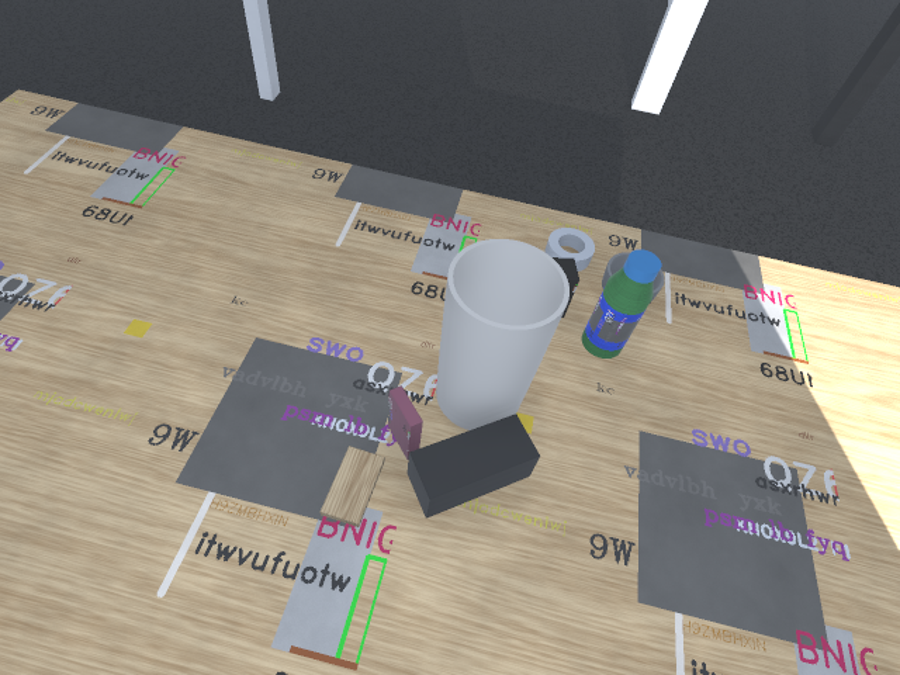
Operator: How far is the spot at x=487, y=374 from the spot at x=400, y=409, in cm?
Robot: 8
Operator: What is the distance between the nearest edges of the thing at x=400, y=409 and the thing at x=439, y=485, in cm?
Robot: 1
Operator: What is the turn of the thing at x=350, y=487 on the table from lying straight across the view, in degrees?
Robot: 74
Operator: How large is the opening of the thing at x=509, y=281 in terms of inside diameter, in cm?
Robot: 8
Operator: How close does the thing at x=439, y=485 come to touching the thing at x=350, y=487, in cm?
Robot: 2
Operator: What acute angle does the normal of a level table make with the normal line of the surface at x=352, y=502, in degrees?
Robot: 0
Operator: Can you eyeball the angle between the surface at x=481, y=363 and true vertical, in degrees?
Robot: 2
